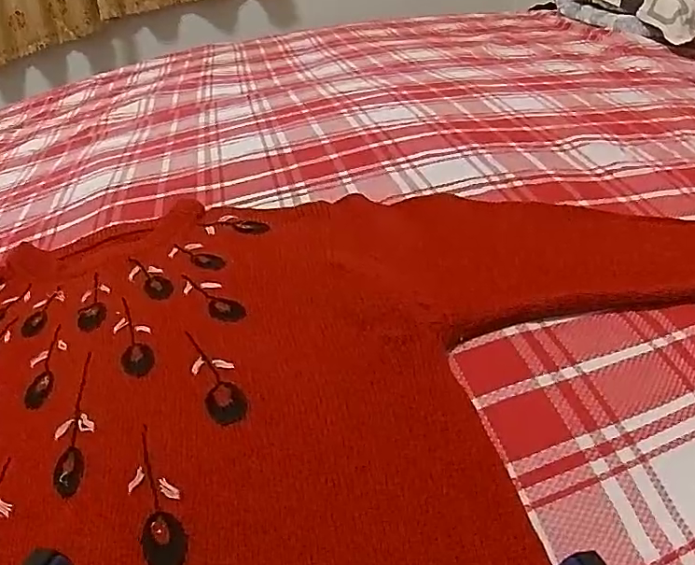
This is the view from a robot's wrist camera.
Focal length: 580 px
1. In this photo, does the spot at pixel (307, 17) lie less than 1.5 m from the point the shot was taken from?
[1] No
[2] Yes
[1] No
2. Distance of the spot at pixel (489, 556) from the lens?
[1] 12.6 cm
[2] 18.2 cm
[2] 18.2 cm
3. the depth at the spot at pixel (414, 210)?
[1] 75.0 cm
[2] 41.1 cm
[2] 41.1 cm
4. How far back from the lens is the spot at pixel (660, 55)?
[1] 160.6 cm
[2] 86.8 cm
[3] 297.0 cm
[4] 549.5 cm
[2] 86.8 cm
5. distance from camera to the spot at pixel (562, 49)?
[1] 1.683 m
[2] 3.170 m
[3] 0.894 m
[3] 0.894 m
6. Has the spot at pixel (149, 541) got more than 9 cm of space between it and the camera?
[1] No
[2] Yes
[2] Yes
